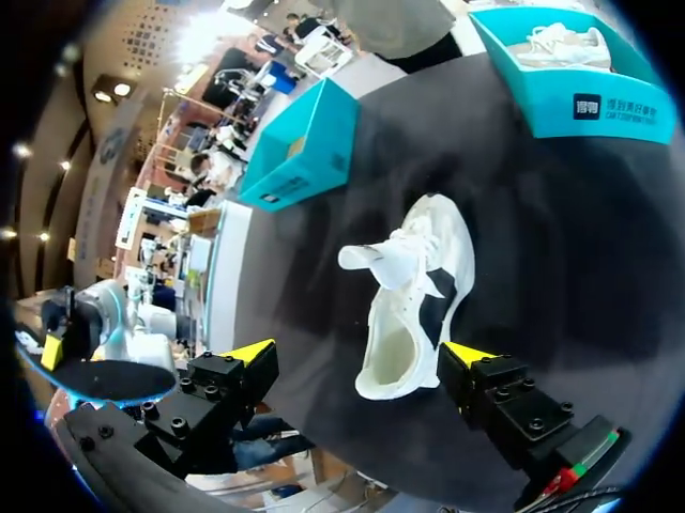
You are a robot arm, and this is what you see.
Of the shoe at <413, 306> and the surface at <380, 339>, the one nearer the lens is the shoe at <413, 306>.
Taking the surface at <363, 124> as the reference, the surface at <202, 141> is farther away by 375.9 centimetres.
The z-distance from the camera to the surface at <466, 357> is 8.4 centimetres.
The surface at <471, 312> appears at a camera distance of 28.3 centimetres.
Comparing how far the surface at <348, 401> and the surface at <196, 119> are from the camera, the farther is the surface at <196, 119>.
